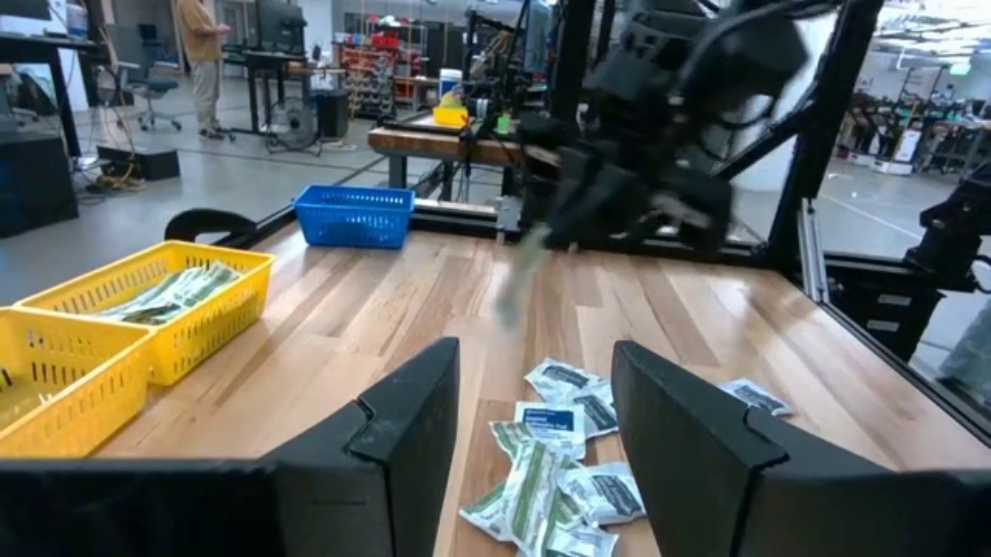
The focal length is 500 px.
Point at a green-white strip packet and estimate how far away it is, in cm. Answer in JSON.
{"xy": [531, 481], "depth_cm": 31.1}
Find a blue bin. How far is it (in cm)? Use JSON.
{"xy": [356, 217], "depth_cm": 65.9}
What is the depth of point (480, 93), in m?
1.42
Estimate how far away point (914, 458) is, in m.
0.37
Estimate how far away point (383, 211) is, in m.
0.66
